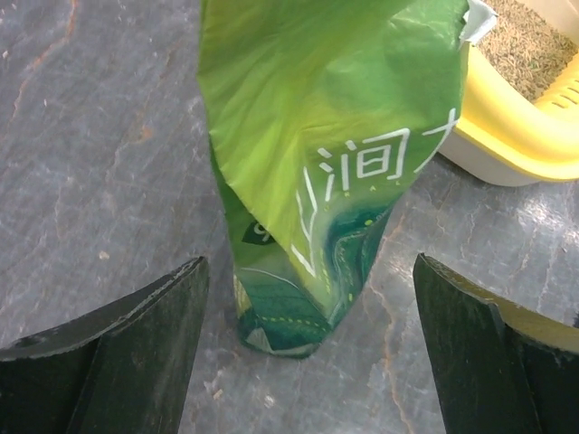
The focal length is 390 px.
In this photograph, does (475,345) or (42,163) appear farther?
(42,163)

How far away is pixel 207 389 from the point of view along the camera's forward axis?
32.5 cm

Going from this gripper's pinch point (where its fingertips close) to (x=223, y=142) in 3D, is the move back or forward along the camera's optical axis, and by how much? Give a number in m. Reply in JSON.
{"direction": "back", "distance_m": 0.034}

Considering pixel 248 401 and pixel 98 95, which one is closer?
pixel 248 401

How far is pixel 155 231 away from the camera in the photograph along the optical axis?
0.369 meters

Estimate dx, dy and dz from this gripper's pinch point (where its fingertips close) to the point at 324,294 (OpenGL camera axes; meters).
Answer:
(0.008, -0.018, -0.039)

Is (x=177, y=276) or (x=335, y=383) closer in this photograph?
(x=177, y=276)

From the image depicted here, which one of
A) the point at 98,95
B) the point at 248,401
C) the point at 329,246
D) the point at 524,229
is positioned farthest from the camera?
the point at 98,95

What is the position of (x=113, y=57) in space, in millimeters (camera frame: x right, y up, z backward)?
(-189, 172, -433)

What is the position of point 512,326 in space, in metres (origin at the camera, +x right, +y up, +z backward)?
(0.047, -0.023, -0.078)

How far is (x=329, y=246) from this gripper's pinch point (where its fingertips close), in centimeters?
7.1

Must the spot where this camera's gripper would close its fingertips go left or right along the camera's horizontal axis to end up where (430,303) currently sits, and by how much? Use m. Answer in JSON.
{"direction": "right", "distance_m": 0.038}

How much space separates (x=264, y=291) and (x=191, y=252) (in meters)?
0.176

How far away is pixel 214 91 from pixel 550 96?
33.4 cm

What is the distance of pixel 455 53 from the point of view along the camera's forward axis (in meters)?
0.149

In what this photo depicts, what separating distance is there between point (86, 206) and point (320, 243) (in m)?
0.272

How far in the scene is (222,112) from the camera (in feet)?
0.368

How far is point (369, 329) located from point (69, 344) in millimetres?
296

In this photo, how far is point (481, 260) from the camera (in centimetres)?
35.8

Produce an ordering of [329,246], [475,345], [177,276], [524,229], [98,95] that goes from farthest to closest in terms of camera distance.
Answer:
1. [98,95]
2. [524,229]
3. [329,246]
4. [177,276]
5. [475,345]

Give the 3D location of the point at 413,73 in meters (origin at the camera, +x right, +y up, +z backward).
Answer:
(0.050, 0.058, -0.154)

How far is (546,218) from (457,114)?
0.275 metres

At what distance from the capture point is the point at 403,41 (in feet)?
0.483

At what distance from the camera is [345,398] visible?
1.052 feet

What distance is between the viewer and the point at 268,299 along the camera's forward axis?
0.683 feet

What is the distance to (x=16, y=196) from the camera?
381mm

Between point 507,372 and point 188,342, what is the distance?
92 millimetres
